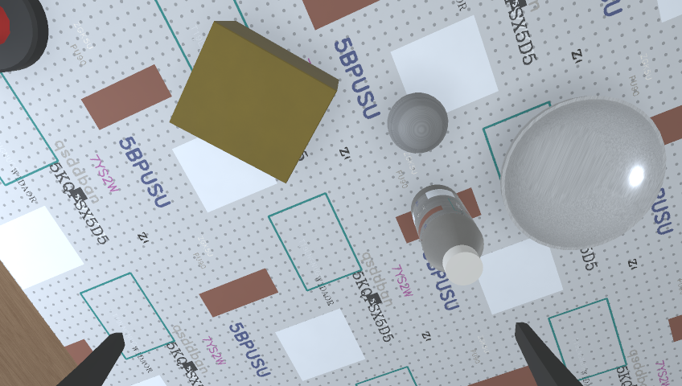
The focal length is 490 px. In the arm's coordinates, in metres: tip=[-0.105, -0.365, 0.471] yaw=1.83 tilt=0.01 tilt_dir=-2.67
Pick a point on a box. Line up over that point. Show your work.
Box: at (253, 99)
Where the gripper would land: (340, 101)
Offset right in the picture: about -0.070 m
Offset up in the picture: about 0.017 m
Picture right, in the arm's axes = (cos(yaw), sin(yaw)) = (cos(1.83), sin(1.83)) = (-0.256, 0.967)
Picture up, in the arm's axes = (-sin(yaw), cos(yaw)) = (-0.967, -0.256)
Move = offset right * picture right + offset up * picture up = -0.070 * (-0.256, 0.967) + 0.017 * (-0.967, -0.256) = (0.001, -0.072) m
Goal = tip + move = (-0.105, -0.365) + (0.001, -0.072) = (-0.104, -0.437) m
Length of the move = sqrt(0.001^2 + (-0.072)^2) = 0.072 m
Lined up before moving (within 0.02 m)? 0.072 >= 0.02, so no
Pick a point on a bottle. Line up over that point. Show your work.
Bottle: at (448, 234)
Where the gripper would land: (340, 101)
Offset right in the picture: about 0.089 m
Offset up in the picture: about -0.098 m
Picture right, in the arm's axes = (cos(yaw), sin(yaw)) = (cos(1.83), sin(1.83)) = (-0.256, 0.967)
Picture up, in the arm's axes = (-sin(yaw), cos(yaw)) = (-0.967, -0.256)
Move = offset right * picture right + offset up * picture up = 0.089 * (-0.256, 0.967) + (-0.098) * (-0.967, -0.256) = (0.072, 0.111) m
Goal = tip + move = (-0.105, -0.365) + (0.072, 0.111) = (-0.033, -0.254) m
Length of the move = sqrt(0.072^2 + 0.111^2) = 0.132 m
Lined up before moving (within 0.02 m)? 0.132 >= 0.02, so no
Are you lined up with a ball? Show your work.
Ball: at (417, 122)
Where the gripper would land: (340, 101)
Offset right in the picture: about 0.069 m
Offset up in the picture: about -0.012 m
Picture right, in the arm's axes = (cos(yaw), sin(yaw)) = (cos(1.83), sin(1.83)) = (-0.256, 0.967)
Picture up, in the arm's axes = (-sin(yaw), cos(yaw)) = (-0.967, -0.256)
Move = offset right * picture right + offset up * picture up = 0.069 * (-0.256, 0.967) + (-0.012) * (-0.967, -0.256) = (-0.006, 0.070) m
Goal = tip + move = (-0.105, -0.365) + (-0.006, 0.070) = (-0.111, -0.295) m
Length of the move = sqrt((-0.006)^2 + 0.070^2) = 0.070 m
Lined up (within 0.02 m)? 0.070 >= 0.02, so no
